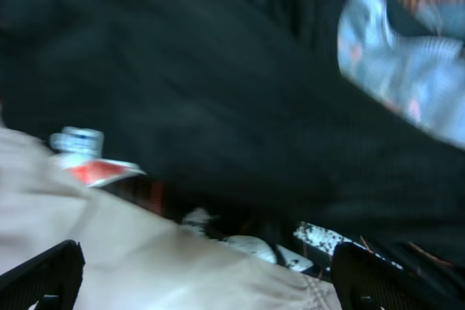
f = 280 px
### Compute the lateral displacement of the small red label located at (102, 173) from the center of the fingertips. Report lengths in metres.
0.06 metres left, more or less.

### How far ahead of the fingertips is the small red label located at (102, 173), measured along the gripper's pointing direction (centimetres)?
Something like 7 centimetres.

